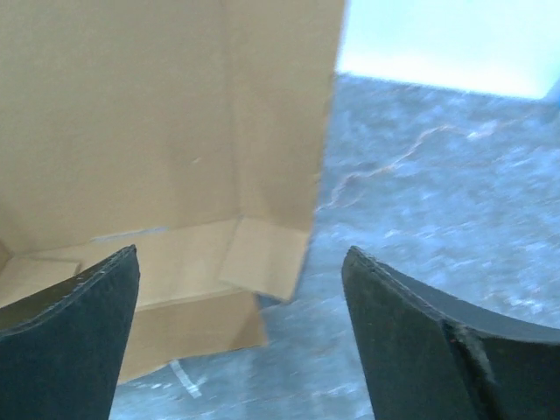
How far is the spot at pixel 513,239 from me, looking through this camera? A rough figure will do. Answer in a sentence. The range from the camera to the spot at pixel 513,239 is 32 cm.
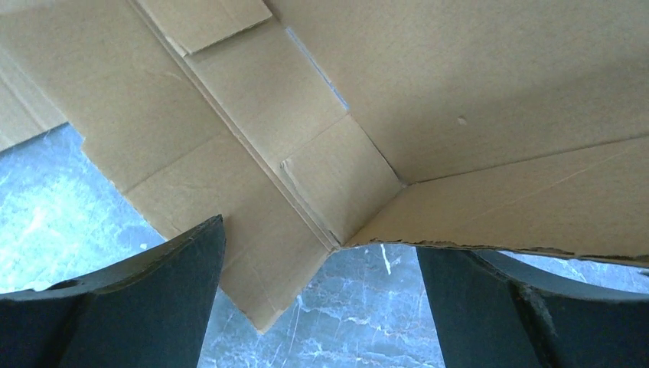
How far is the spot at pixel 252,24 from me, looking through this camera? A rough figure will do. Answer in a sentence. The range from the camera to the spot at pixel 252,24 is 17 cm.
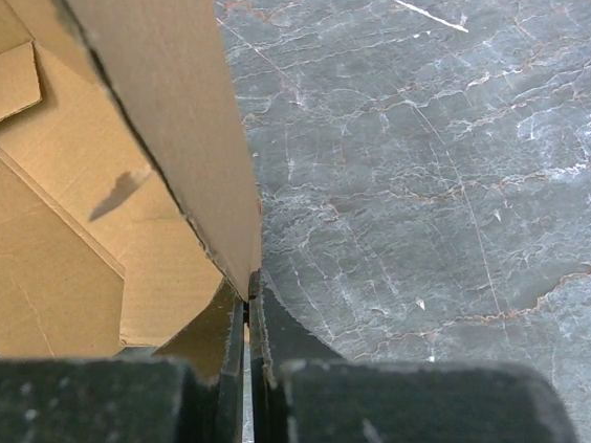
How far is the spot at pixel 226,360 from me, looking through this camera? A rough figure will do. Answer in a sentence. The range from the camera to the spot at pixel 226,360 is 8 cm.
